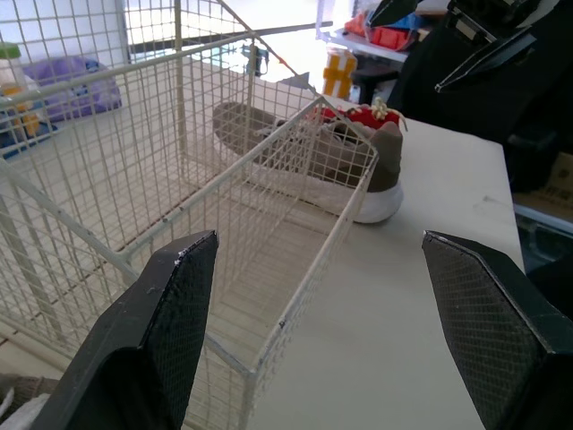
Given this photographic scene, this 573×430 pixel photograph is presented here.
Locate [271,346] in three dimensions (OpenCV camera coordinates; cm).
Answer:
(-0.7, 5.3, 14.1)

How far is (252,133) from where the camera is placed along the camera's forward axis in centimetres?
38.5

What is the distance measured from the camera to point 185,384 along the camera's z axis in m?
0.073

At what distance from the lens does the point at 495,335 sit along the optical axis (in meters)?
0.067

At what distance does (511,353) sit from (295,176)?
0.336 metres

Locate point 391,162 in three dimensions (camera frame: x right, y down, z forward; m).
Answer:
(0.116, -0.058, 0.397)

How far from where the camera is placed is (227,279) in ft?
1.035

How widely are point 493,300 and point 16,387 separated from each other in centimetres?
21.6

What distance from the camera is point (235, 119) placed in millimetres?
381

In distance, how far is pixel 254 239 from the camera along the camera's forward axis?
359 mm

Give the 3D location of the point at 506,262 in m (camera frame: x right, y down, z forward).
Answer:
(0.045, 0.010, 0.073)

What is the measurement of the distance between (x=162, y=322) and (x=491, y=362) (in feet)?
0.207

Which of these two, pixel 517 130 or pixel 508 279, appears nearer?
pixel 508 279

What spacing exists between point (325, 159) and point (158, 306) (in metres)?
0.332

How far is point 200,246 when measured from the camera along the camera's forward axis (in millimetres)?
86

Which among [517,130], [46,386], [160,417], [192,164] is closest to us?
[160,417]

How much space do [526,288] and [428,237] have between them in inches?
1.33

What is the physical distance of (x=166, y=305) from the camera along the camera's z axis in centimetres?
6.4

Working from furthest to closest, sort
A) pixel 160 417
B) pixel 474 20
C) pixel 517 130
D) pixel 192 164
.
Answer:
pixel 517 130, pixel 192 164, pixel 474 20, pixel 160 417

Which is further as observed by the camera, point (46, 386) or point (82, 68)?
point (82, 68)

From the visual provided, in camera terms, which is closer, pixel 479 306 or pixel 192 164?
pixel 479 306

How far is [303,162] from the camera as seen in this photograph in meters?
0.381

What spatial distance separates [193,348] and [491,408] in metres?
0.062
